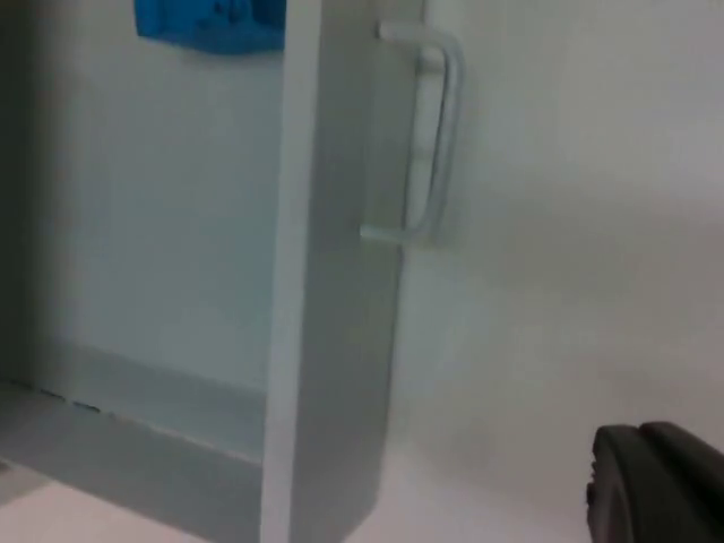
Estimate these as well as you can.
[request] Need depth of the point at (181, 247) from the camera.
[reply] In this image, the depth of the point at (181, 247) is roughly 337 millimeters.
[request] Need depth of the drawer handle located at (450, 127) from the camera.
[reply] In this image, the depth of the drawer handle located at (450, 127) is roughly 249 millimeters.
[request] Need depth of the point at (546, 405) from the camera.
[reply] In this image, the depth of the point at (546, 405) is roughly 260 millimeters.
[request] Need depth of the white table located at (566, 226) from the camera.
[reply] In this image, the depth of the white table located at (566, 226) is roughly 248 millimeters.
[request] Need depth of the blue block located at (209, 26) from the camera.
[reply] In this image, the depth of the blue block located at (209, 26) is roughly 245 millimeters.
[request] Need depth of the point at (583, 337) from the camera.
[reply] In this image, the depth of the point at (583, 337) is roughly 250 millimeters.
